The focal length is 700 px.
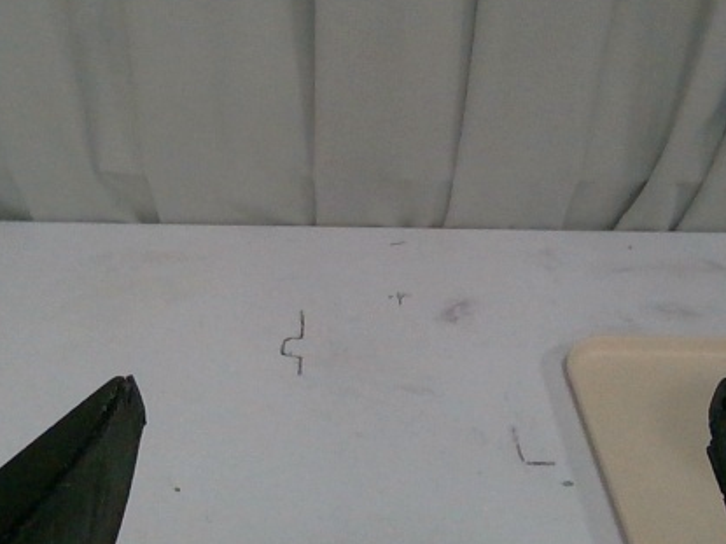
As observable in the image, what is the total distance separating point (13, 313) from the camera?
52.9 cm

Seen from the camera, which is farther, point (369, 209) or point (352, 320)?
point (369, 209)

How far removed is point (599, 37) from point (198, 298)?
1.203 feet

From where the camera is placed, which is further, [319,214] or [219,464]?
[319,214]

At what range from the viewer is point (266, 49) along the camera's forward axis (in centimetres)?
52.0

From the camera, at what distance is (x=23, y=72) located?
0.52 meters

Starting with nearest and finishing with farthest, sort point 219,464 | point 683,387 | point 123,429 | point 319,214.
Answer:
point 123,429
point 219,464
point 683,387
point 319,214

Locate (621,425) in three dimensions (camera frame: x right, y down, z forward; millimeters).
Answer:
(164, 97, 451)

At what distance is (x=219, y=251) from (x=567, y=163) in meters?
0.31

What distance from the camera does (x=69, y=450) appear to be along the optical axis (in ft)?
0.27

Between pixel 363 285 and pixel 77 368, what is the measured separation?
223 millimetres

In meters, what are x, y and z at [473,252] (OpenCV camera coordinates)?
(0.096, -0.017, 0.616)

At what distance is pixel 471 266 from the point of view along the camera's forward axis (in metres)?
0.60

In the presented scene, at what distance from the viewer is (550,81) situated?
540mm

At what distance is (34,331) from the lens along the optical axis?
51.3cm

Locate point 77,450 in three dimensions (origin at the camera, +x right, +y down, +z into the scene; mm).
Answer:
(-33, 21, 82)

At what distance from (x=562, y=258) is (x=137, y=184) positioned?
37.9 cm

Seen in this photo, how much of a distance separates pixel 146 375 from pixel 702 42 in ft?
1.58

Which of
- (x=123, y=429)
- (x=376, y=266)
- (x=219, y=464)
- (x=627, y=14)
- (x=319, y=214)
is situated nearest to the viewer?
(x=123, y=429)

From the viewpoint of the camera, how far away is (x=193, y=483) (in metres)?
0.41

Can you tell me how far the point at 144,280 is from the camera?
22.30 inches

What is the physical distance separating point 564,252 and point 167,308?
342mm

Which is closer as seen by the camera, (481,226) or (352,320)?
(352,320)
